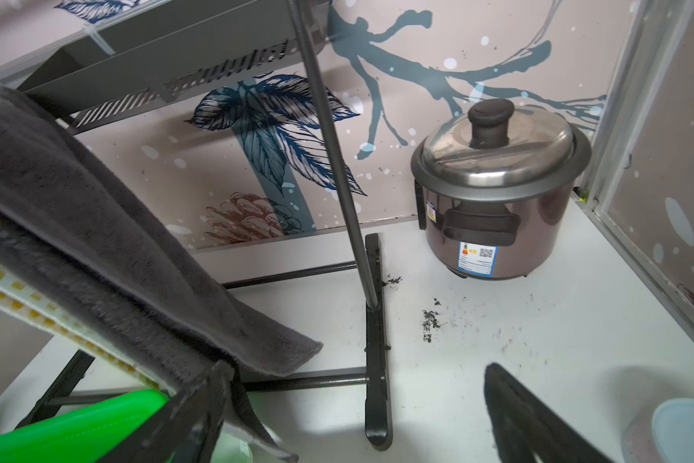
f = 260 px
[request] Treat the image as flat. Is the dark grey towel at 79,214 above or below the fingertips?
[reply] Above
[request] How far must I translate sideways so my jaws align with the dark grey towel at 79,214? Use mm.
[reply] Left: 192 mm
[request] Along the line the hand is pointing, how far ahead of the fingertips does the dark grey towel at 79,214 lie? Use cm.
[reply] Roughly 10.1 cm
